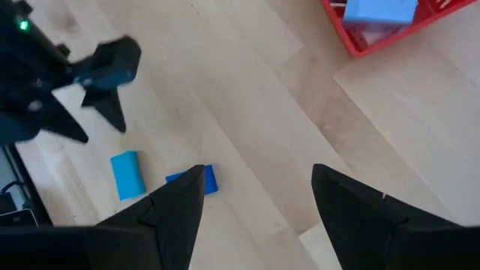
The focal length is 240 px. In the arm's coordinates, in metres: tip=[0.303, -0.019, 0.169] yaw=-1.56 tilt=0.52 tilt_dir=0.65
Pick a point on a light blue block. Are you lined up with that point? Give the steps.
Light blue block: pixel (391, 12)
Going straight down, the gripper lands at: (300, 158)
Gap right in the image ≈ 0.083 m
Gap up in the image ≈ 0.128 m
Image right, in the arm's axes = (cos(yaw), sin(yaw)) = (cos(-1.56), sin(-1.56)) = (0.011, -1.000)
Image up, in the arm's axes = (-sin(yaw), cos(yaw)) = (1.000, 0.011)
Move = gap right × image right + gap up × image up = 0.083 × (0.011, -1.000) + 0.128 × (1.000, 0.011) = (0.129, -0.082) m
Target = tip + move = (0.303, -0.019) + (0.129, -0.082) = (0.432, -0.101) m
Length of the move = √(0.129² + (-0.082)²) = 0.153 m
Lined up (within 0.02 m)? 0.153 ≥ 0.02, so no
